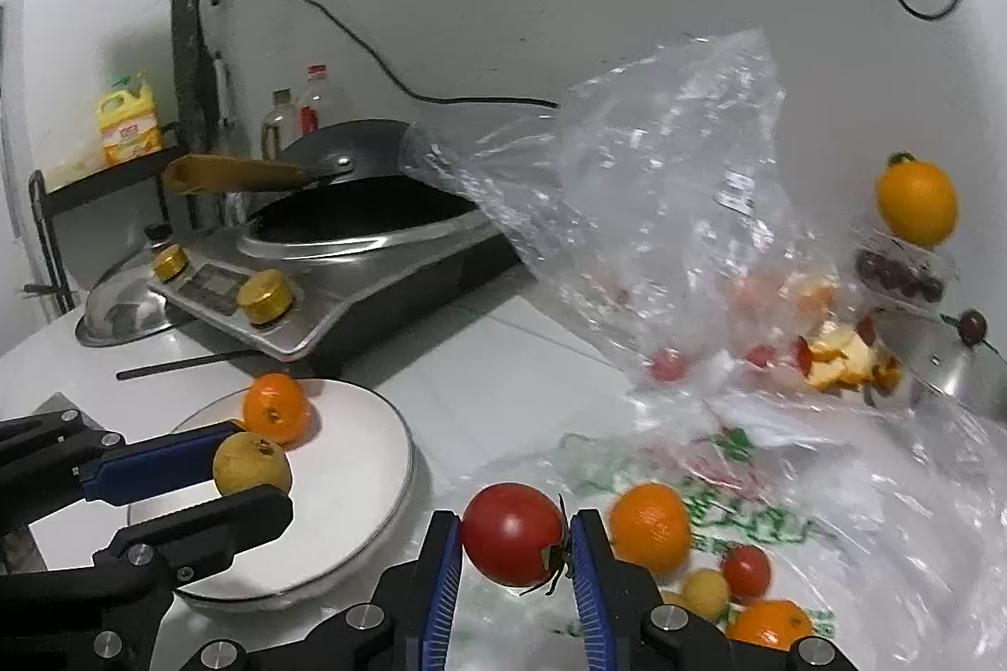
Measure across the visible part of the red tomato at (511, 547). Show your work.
True size ≈ 2.7 cm
Endpoints: (507, 588), (518, 483)
Size in pixels = sqrt((518 - 507)^2 + (588 - 483)^2) = 106 px
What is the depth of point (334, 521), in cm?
25.0
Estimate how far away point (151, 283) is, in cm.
42.4
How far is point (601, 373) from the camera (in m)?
0.382
